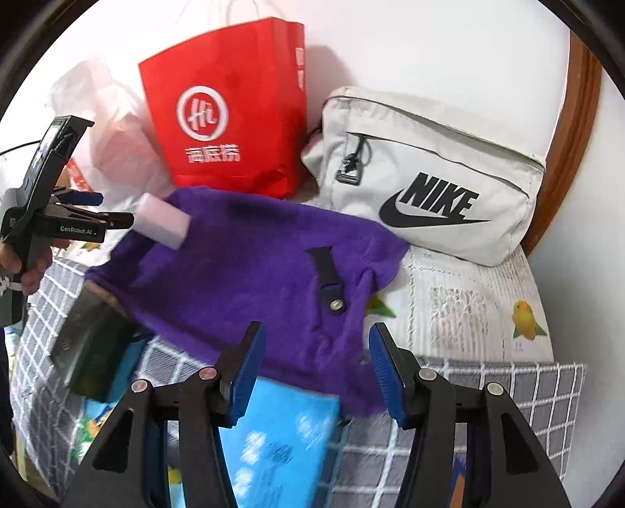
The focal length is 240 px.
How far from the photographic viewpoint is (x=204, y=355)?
0.177 meters

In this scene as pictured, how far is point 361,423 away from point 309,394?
0.229 feet

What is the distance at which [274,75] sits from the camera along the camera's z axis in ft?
0.680

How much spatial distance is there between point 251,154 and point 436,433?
337mm

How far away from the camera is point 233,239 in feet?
1.013

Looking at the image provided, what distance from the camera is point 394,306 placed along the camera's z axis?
0.249 metres

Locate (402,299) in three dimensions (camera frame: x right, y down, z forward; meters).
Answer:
(0.095, 0.037, 0.254)

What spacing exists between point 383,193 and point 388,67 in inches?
8.88

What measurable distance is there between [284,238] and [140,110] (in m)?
0.444

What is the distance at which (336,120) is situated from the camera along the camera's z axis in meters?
0.262

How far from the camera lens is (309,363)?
20.3 centimetres

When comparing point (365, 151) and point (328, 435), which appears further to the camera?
point (365, 151)

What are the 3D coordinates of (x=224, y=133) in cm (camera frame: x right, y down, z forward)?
(-12.6, -17.9, 27.1)

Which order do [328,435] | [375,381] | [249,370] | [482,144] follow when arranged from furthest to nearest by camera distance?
[482,144], [375,381], [328,435], [249,370]

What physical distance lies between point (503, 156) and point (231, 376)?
1.151 ft

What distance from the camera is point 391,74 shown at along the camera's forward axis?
0.901 ft

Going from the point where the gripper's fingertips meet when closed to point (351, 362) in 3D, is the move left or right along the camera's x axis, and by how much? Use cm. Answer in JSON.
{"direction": "right", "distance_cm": 2.5}

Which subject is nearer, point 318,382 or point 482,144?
point 318,382

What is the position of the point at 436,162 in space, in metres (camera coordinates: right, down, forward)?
(0.136, -0.118, 0.233)

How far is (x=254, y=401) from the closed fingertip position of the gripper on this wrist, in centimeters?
6.8

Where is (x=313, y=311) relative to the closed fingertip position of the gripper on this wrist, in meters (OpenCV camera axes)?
(-0.005, 0.009, 0.111)

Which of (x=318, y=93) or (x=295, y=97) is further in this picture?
(x=318, y=93)

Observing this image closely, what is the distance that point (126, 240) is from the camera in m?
0.263

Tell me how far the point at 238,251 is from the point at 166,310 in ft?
0.384

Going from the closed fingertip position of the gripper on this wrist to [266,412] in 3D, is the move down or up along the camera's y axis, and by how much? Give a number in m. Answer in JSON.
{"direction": "down", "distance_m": 0.058}

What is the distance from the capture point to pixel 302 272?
10.81 inches

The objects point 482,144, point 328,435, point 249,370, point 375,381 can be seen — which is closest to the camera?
point 249,370
